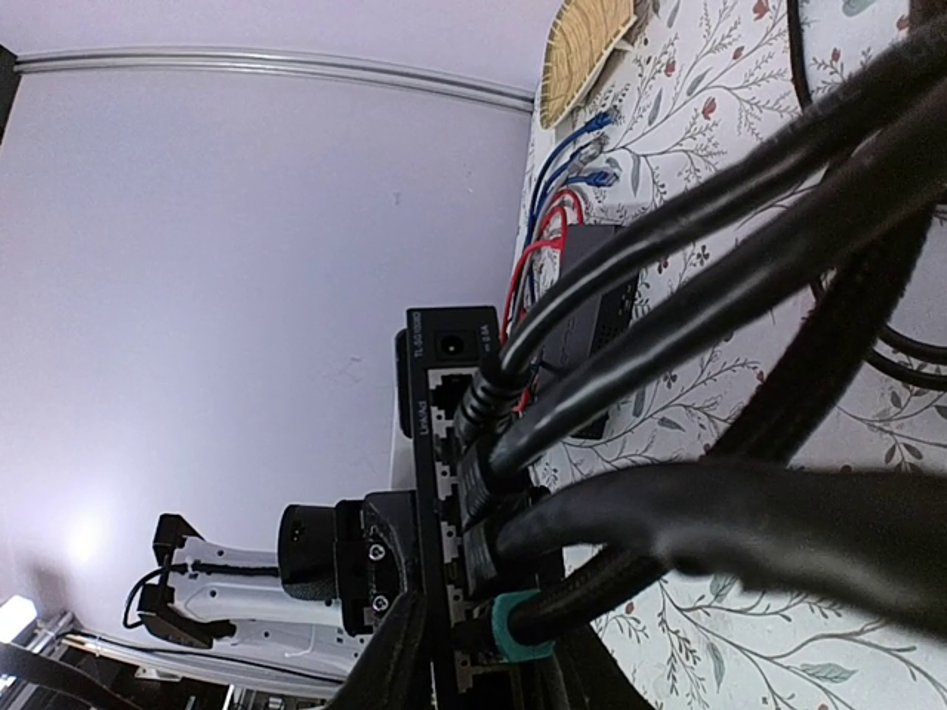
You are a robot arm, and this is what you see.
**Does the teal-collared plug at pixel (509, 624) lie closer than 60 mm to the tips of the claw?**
Yes

